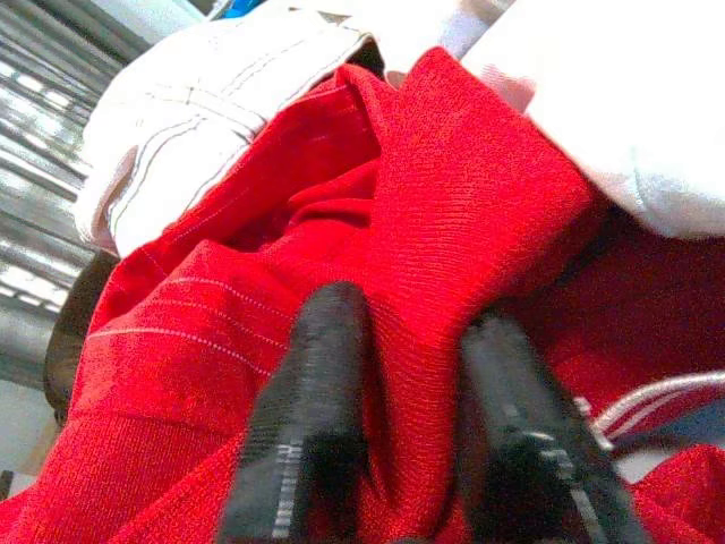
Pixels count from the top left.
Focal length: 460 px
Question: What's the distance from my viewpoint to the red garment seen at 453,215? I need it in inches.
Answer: Close to 3.1in.

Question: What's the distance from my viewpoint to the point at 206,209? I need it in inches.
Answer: Close to 6.0in.

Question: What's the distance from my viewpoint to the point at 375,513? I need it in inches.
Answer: Close to 3.1in.

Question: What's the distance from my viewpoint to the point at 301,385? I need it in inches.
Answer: Close to 2.5in.

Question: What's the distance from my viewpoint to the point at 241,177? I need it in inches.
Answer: Close to 6.0in.

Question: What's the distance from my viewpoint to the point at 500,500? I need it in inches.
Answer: Close to 2.4in.

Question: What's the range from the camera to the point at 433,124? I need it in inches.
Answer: The camera is 3.6in from the point at 433,124.

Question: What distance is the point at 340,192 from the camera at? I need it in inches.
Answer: The depth is 6.2in.

